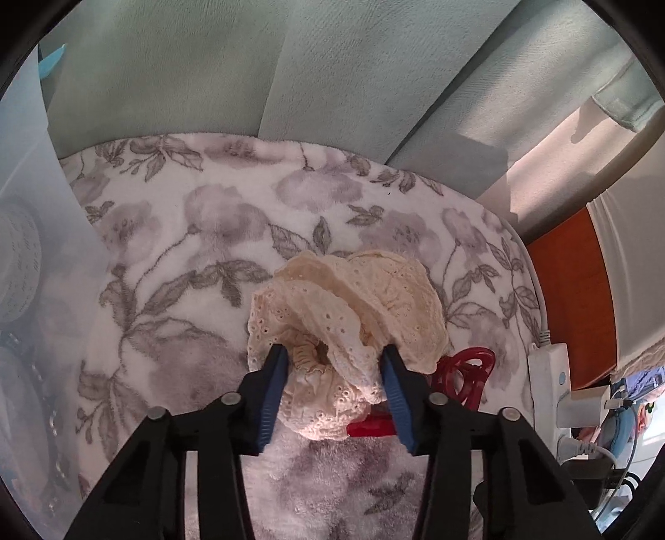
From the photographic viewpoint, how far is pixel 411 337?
0.383 feet

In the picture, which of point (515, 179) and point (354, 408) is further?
point (515, 179)

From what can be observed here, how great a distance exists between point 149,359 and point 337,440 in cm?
11.1

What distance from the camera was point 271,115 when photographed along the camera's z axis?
0.148m

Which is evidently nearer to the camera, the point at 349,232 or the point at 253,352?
the point at 253,352

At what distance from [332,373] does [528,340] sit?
21.6 centimetres

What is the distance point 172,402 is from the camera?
10.4 cm

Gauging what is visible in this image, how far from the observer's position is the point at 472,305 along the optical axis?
0.609 feet

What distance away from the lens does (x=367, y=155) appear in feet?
0.633

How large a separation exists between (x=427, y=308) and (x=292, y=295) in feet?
0.231

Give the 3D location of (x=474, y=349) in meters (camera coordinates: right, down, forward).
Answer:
(0.081, 0.037, 0.125)

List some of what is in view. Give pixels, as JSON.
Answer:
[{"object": "clear plastic container", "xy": [37, 231]}, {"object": "cream lace scrunchie", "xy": [353, 303]}]

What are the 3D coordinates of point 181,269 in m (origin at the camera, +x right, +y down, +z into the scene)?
(-0.089, -0.009, 0.133)

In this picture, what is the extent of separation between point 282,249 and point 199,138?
0.123 metres

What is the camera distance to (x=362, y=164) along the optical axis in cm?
19.5

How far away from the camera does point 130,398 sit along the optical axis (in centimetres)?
9.6

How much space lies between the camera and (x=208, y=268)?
0.452 feet
